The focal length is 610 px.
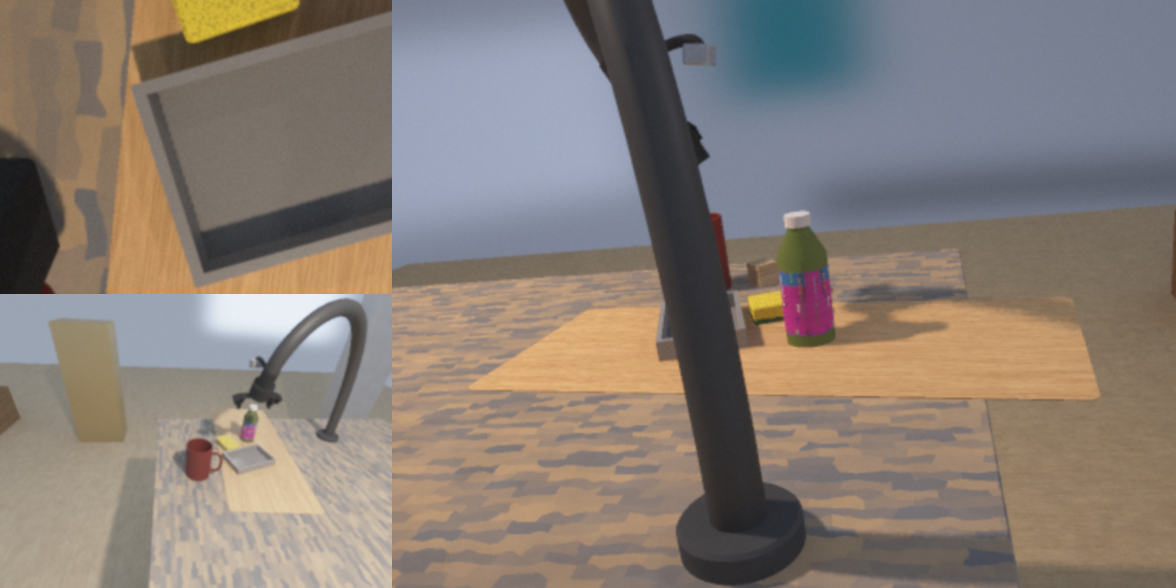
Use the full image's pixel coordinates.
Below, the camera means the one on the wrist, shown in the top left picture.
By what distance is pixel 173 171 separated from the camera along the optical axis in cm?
31.7

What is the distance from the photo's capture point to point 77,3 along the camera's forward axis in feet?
1.09

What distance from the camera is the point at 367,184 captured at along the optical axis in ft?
1.05

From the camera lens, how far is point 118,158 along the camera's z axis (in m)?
0.34

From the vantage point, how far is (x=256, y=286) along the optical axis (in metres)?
0.34

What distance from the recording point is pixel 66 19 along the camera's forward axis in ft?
1.10
